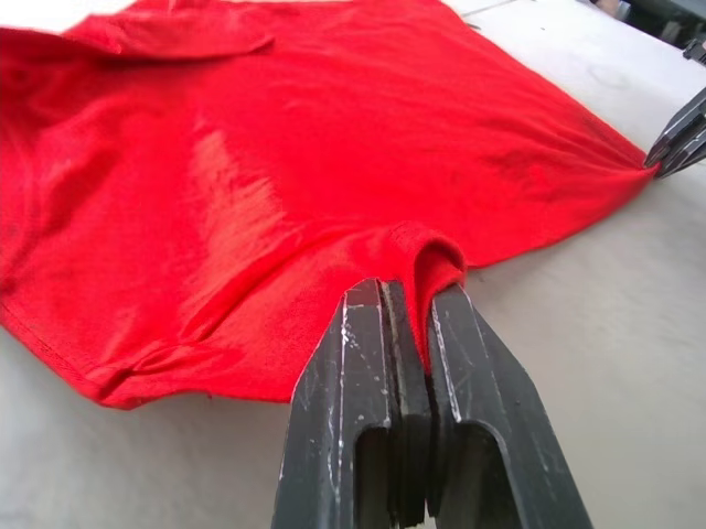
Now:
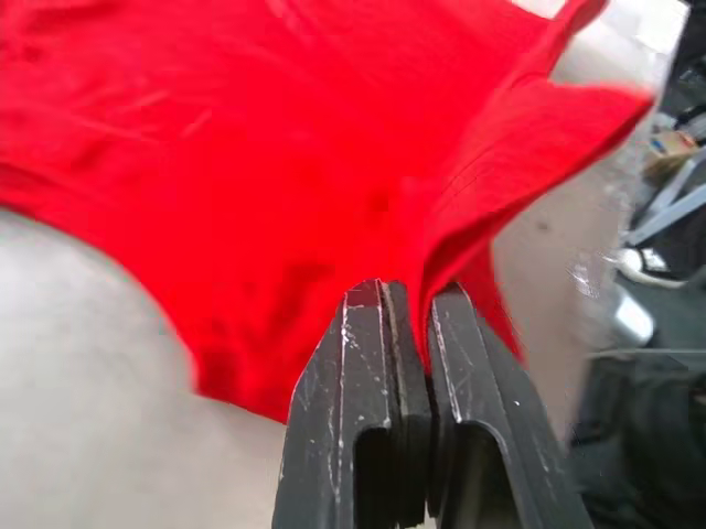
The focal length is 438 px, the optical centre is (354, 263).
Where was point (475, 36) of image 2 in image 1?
[607, 171]
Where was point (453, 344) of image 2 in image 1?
on the gripper
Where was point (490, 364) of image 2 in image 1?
on the gripper
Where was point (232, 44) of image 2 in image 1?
[353, 192]
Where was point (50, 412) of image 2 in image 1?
out of view
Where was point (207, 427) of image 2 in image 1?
out of view
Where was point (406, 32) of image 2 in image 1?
[531, 169]
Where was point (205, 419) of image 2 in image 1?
out of view
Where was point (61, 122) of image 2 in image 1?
[182, 288]
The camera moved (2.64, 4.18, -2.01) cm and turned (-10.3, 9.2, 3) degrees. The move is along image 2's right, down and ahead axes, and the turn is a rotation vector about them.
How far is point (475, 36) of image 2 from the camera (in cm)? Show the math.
Match in image 1: (607, 171)
Lens distortion: small
Without the rotation = (607, 171) rotated by (10.3, -9.2, -3) degrees = (525, 84)
Disparity in x = 525 - 475 = 50 px
Pixels from centre = 525 - 354 = 171 px
Depth = (focal length * move right - pixels from centre * move ahead) / disparity = (438 * 2.64 - 171 * (-2.01)) / 50 = (1156.32 - (-343.71)) / 50 = 1500.03 / 50 = 30.0 cm
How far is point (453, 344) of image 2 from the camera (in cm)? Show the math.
Match in image 1: it moves with the camera, so can't triangulate
Estimated depth ~ 6.4 cm
